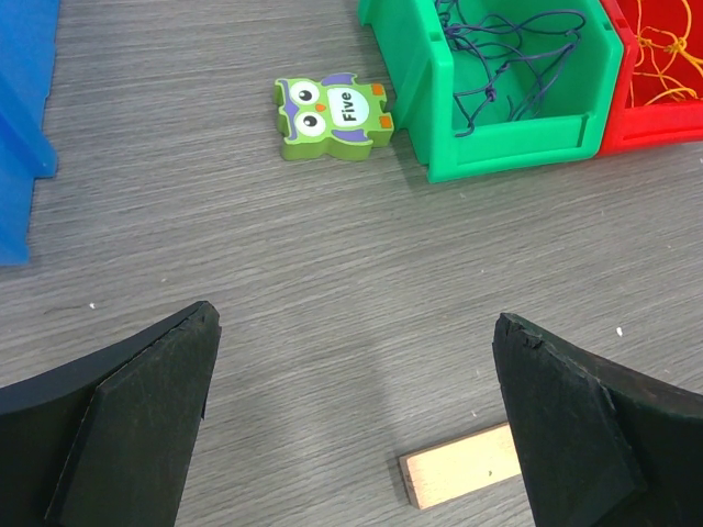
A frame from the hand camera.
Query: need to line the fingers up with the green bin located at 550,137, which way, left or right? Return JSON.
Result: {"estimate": "right"}
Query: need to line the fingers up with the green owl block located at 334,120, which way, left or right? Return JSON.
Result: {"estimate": "left"}
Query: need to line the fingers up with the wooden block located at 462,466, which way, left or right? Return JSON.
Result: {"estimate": "right"}
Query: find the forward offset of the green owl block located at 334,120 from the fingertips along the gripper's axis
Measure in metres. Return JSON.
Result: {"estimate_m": 0.170}
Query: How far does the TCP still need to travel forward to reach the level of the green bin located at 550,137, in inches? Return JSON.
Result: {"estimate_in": 6.5}
